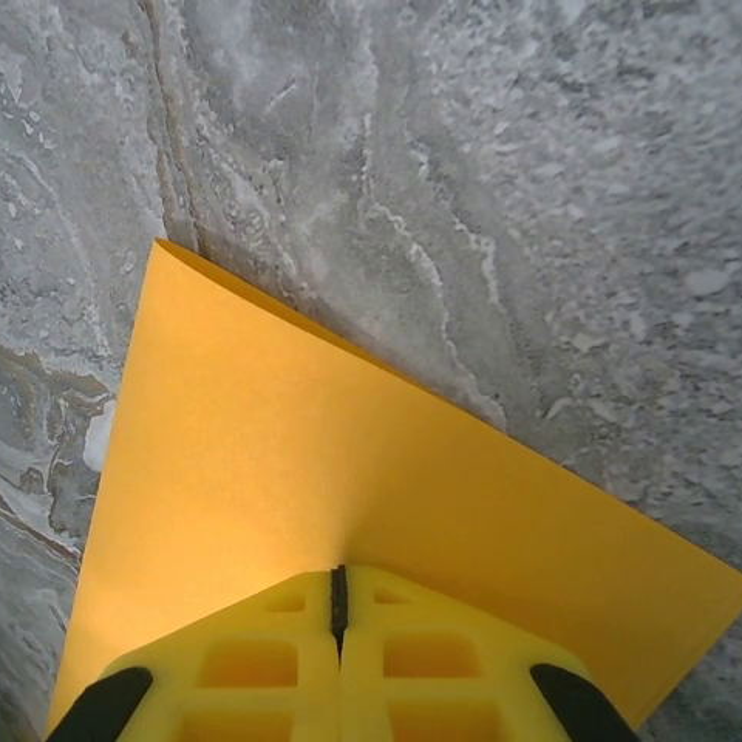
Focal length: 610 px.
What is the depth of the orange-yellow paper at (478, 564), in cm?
9.8
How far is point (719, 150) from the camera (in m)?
0.06
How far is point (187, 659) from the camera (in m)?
0.07
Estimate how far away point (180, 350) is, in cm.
10.1
